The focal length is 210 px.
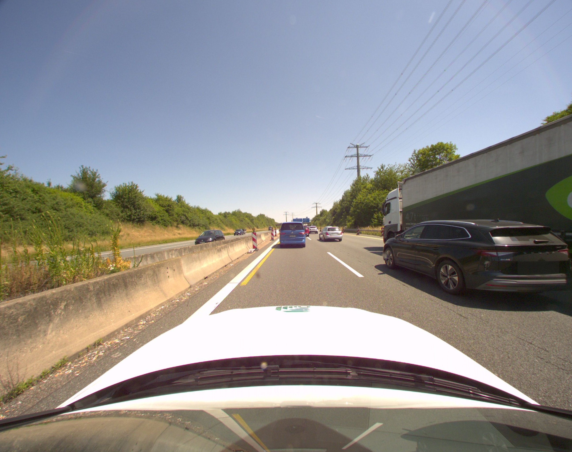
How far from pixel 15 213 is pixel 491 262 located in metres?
33.8

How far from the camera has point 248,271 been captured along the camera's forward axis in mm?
7384

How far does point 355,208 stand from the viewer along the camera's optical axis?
4977cm

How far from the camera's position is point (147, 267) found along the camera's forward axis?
4153 millimetres

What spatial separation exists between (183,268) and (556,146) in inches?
374

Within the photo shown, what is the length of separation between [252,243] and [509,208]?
11.6m

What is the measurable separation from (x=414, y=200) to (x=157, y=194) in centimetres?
5334

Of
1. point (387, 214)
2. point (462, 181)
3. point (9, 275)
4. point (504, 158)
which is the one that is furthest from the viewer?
point (387, 214)

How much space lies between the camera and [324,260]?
365 inches

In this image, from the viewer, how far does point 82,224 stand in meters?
25.5

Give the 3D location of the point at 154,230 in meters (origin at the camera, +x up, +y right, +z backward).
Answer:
(-1.09, -25.87, -40.97)

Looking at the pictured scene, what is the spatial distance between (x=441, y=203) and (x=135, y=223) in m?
43.7

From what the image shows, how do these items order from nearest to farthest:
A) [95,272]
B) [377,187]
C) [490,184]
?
[95,272], [490,184], [377,187]

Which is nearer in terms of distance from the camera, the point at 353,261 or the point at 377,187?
the point at 353,261

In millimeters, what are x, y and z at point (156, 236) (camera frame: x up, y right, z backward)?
(-1999, -24104, -38557)

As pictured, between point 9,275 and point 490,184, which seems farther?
point 490,184

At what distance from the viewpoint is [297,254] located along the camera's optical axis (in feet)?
38.4

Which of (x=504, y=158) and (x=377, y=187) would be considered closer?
(x=504, y=158)

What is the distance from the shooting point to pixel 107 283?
10.6 ft

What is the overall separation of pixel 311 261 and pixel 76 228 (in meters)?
29.7

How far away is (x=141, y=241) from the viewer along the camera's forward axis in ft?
98.3

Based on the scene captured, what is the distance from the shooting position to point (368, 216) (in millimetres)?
42804

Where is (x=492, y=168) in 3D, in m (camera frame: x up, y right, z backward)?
(1.74, 6.30, -6.65)
